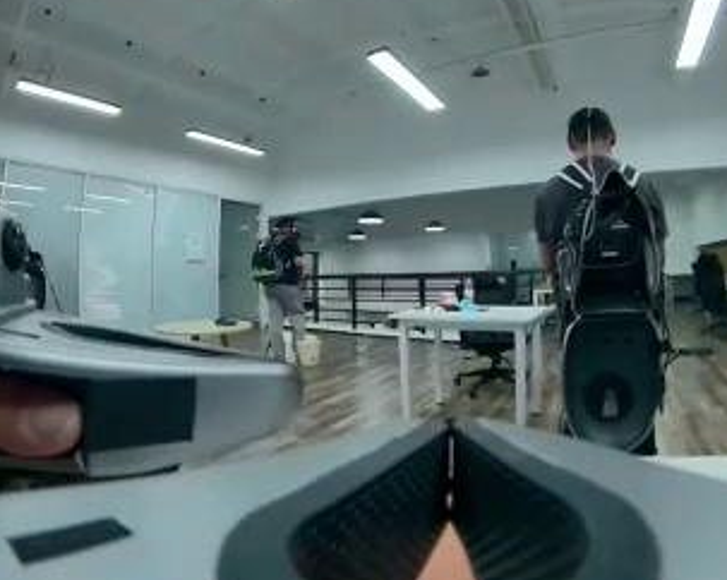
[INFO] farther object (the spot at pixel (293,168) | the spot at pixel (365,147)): The spot at pixel (293,168).
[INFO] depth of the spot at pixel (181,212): 5.40 meters.
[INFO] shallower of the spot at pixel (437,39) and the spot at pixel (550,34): The spot at pixel (550,34).
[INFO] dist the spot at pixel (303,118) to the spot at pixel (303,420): 4.55 meters.
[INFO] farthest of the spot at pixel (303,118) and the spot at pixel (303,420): The spot at pixel (303,118).
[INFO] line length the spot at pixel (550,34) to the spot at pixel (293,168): 4.42 meters.
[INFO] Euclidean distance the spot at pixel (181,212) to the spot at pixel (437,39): 4.39 meters.
